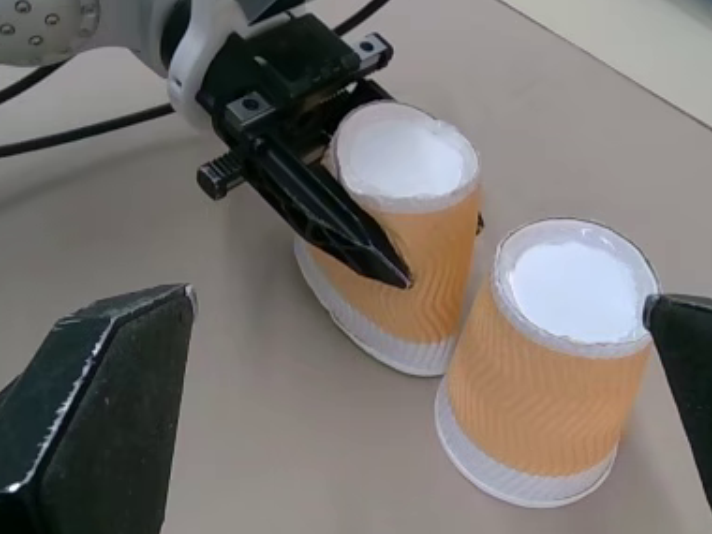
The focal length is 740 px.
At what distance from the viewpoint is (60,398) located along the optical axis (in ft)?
0.214

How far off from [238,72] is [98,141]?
13.1 cm

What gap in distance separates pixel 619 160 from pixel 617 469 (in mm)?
181

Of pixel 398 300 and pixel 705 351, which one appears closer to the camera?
pixel 705 351

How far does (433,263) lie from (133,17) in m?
0.157

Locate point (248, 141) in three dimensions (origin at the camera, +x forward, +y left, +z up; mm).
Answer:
(267, 39, 45)

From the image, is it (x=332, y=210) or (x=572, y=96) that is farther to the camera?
(x=572, y=96)

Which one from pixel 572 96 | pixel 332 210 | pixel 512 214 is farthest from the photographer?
pixel 572 96

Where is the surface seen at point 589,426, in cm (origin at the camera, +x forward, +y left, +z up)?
(24.2, -7.7, -5.2)

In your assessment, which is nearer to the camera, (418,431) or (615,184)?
(418,431)

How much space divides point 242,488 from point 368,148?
126mm

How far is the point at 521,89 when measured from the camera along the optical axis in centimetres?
42.2

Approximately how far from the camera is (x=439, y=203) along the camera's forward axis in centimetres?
25.5

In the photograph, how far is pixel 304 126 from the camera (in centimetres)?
28.2

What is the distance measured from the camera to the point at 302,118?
0.918 ft

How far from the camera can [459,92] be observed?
1.366ft

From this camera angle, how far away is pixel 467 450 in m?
0.265

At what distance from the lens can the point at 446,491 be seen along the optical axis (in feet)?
0.840

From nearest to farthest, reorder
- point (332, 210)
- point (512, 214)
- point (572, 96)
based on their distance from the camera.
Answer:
point (332, 210)
point (512, 214)
point (572, 96)

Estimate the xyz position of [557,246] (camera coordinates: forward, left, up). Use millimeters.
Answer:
(226, -62, 7)

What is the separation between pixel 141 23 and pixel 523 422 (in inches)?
8.42

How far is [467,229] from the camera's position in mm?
271
